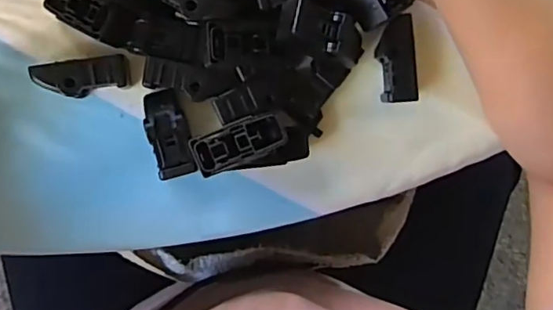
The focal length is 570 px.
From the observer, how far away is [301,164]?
0.335m

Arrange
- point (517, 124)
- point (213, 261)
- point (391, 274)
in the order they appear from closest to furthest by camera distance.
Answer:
point (517, 124) → point (213, 261) → point (391, 274)

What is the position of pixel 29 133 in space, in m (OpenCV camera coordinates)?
(-0.138, -0.012, 0.320)

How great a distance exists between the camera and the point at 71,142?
0.323m

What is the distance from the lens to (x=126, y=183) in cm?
32.5

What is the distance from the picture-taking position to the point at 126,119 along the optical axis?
324 millimetres

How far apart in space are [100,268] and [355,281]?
27.5 centimetres

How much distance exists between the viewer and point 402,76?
0.314 metres

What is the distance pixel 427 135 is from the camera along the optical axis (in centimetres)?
33.6

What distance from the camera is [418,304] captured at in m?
0.598

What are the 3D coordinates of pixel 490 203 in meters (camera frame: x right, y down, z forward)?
(0.212, 0.048, 0.557)

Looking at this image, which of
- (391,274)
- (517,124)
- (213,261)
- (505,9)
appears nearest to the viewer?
(505,9)

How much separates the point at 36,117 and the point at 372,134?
0.192 m

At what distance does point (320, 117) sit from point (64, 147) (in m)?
0.146

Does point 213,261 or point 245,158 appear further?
point 213,261

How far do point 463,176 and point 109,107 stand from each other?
0.377 metres

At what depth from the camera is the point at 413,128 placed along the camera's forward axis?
0.335 metres

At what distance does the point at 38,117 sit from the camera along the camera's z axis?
0.320m

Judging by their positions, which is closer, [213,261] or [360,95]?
[360,95]

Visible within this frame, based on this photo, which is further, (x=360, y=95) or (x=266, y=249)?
(x=266, y=249)

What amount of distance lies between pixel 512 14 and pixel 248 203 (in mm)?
175

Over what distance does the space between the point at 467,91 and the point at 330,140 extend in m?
0.085

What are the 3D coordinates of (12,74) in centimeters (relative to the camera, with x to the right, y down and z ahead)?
(-14.6, -4.5, 31.7)
